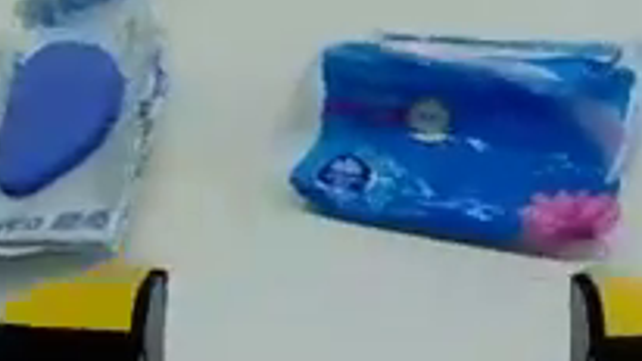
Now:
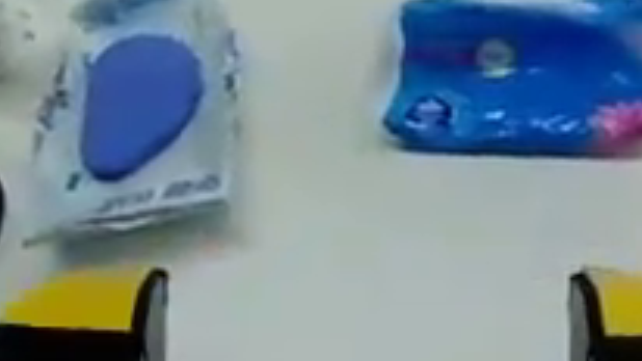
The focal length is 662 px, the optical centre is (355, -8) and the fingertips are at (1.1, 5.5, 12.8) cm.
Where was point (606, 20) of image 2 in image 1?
[560, 91]
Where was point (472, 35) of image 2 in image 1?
[405, 92]
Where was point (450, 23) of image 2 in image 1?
[382, 75]
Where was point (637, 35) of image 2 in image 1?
[593, 114]
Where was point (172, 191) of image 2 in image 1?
[61, 222]
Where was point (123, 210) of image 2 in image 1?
[10, 234]
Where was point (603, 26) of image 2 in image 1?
[555, 98]
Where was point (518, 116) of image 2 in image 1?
[443, 194]
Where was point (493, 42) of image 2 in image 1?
[429, 101]
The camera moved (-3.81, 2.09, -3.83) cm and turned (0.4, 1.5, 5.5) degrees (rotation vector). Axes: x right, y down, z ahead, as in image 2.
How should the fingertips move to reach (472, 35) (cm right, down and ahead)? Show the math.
Same point in image 1: (405, 92)
Lens distortion: small
Without the rotation = (405, 92) rotated by (-0.4, -1.5, -5.5) degrees = (397, 92)
Shift in x = 397 - 472 = -75 px
Pixels from centre = 397 - 355 = 42 px
Depth = (focal length × move right - pixels from centre × move ahead) / shift = (662 × (-3.81) - 42 × (-3.83)) / (-75) = (-2522.22 - (-160.86)) / (-75) = -2361.36 / (-75) = 31.5 cm
Right of the camera = (x - centre x) × depth / focal length = (472 - 355) × 31.5 / 662 = 5.6 cm
Down from the camera = (y - centre y) × depth / focal length = (35 - (-8)) × 31.5 / 662 = 2.0 cm
Offset = (right, down, depth) - fingertips = (5.6, 2.0, 31.5) - (1.1, 5.5, 12.8) = (4.5, -3.5, 18.7) cm
If I closed now, would that point be between the fingertips? no
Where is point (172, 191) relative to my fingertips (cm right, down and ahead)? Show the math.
Same point in image 1: (61, 222)
Lens distortion: too large to triangulate
Depth by eye ≈ 28.2 cm
Right of the camera ≈ -8.3 cm
Down from the camera ≈ 9.0 cm
Offset = (right, down, depth) - fingertips = (-8.3, 9.0, 28.2) - (1.1, 5.5, 12.8) = (-9.4, 3.5, 15.4) cm
If I closed now, would that point be between the fingertips? no
